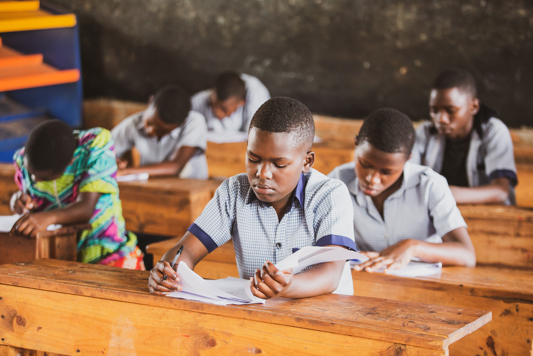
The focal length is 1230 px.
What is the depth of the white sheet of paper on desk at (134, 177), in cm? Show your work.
Opposite edges: (116, 179), (148, 175)
Real size ≈ 10.6 cm
Size in pixels = sqrt((148 - 116)^2 + (179 - 175)^2) = 32 px
Distance = focal length * real size / size in pixels = 1230 * 10.6 / 32 = 407.4 cm
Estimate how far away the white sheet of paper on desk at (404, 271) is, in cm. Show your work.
Opposite edges: (375, 270), (441, 269)
Real size ≈ 14.9 cm
Size in pixels = sqrt((441 - 375)^2 + (270 - 269)^2) = 66 px
Distance = focal length * real size / size in pixels = 1230 * 14.9 / 66 = 277.7 cm
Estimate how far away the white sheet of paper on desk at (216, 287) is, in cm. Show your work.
Opposite edges: (166, 295), (265, 302)
Real size ≈ 19.1 cm
Size in pixels = sqrt((265 - 166)^2 + (302 - 295)^2) = 99 px
Distance = focal length * real size / size in pixels = 1230 * 19.1 / 99 = 237.3 cm
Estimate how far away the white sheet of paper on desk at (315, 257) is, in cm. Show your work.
Opposite edges: (276, 267), (361, 253)
Real size ≈ 16.7 cm
Size in pixels = sqrt((361 - 276)^2 + (267 - 253)^2) = 86 px
Distance = focal length * real size / size in pixels = 1230 * 16.7 / 86 = 238.8 cm
